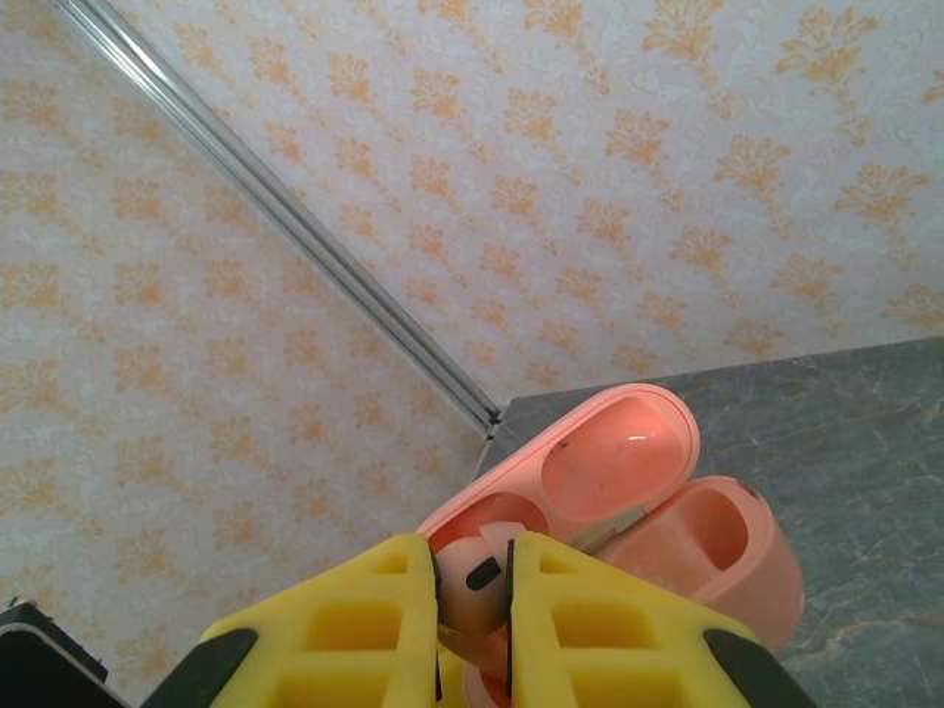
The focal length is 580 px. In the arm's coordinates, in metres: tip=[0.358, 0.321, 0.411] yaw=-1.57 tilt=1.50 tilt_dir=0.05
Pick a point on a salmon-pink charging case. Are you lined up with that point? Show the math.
Salmon-pink charging case: pixel (598, 483)
Spot straight below the gripper: (480, 566)
Offset right in the image ≈ 0.018 m
Offset up in the image ≈ 0.016 m
Image right, in the arm's axes = (cos(yaw), sin(yaw)) = (cos(-1.57), sin(-1.57)) = (0.001, -1.000)
Image up, in the arm's axes = (-sin(yaw), cos(yaw)) = (1.000, 0.001)
Move = offset right * image right + offset up * image up = 0.018 * (0.001, -1.000) + 0.016 * (1.000, 0.001) = (0.016, -0.018) m
Goal = tip + move = (0.358, 0.321) + (0.016, -0.018) = (0.374, 0.303) m
Distance to move = sqrt(0.016^2 + (-0.018)^2) = 0.024 m
Lined up (within 0.02 m)? 0.024 >= 0.02, so no
